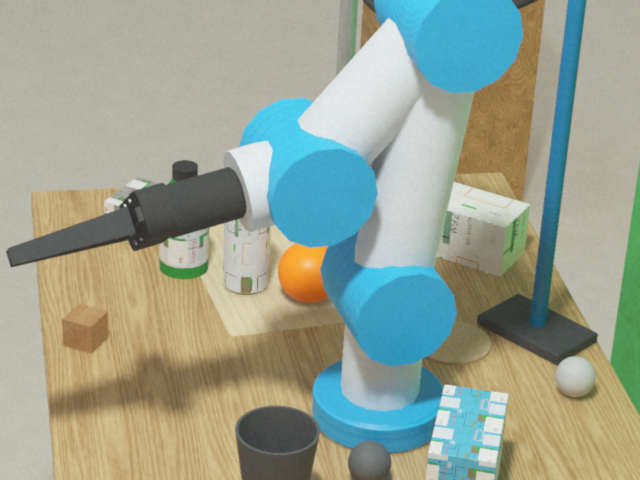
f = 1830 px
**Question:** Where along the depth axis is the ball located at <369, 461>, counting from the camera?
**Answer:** 5.8 ft

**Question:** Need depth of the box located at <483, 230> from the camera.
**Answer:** 7.0 ft

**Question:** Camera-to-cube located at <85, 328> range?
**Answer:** 6.4 ft

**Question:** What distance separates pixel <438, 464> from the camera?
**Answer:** 5.6 ft

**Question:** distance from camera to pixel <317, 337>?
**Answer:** 6.7 ft

